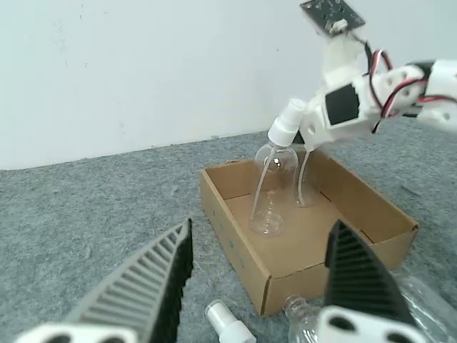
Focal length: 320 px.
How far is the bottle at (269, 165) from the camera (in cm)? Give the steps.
True size ≈ 4.1 cm
Edge pixels: (254, 164), (296, 169)
Apparent size = sqrt((296 - 254)^2 + (169 - 164)^2) = 42 px
Depth = focal length * true size / apparent size = 320 * 4.1 / 42 = 31.2 cm
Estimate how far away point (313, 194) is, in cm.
40.4
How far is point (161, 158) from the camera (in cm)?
46.5
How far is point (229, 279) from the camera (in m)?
0.292
